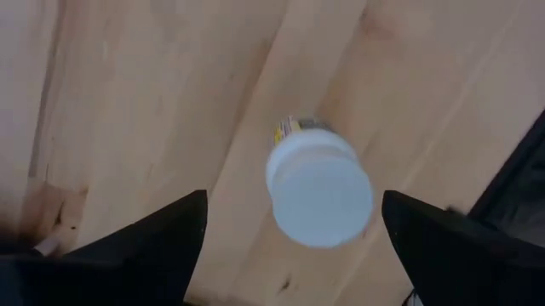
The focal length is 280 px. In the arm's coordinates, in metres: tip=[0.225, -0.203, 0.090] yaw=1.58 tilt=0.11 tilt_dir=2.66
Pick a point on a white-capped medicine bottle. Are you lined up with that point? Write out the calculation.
White-capped medicine bottle: at (319, 187)
Going straight down, the gripper lands at: (297, 195)
Error right in the picture ≈ 0.009 m
Error up in the picture ≈ 0.004 m
Picture right, in the arm's axes = (cos(yaw), sin(yaw)) = (cos(1.58), sin(1.58)) = (-0.009, 1.000)
Picture up, in the arm's axes = (-sin(yaw), cos(yaw)) = (-1.000, -0.009)
Move = error right × picture right + error up × picture up = 0.009 × (-0.009, 1.000) + 0.004 × (-1.000, -0.009) = (-0.004, 0.009) m
Goal = tip + move = (0.225, -0.203) + (-0.004, 0.009) = (0.221, -0.194) m
Distance to move = √((-0.004)² + 0.009²) = 0.010 m
Lined up (within 0.02 m)? 0.010 < 0.02, so yes
